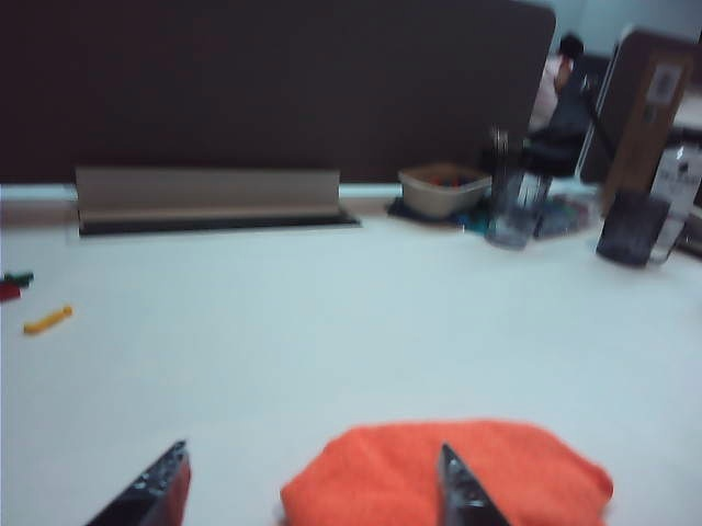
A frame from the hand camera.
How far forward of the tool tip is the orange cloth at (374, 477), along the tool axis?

137 millimeters or so.

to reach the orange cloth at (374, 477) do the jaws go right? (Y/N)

Y.

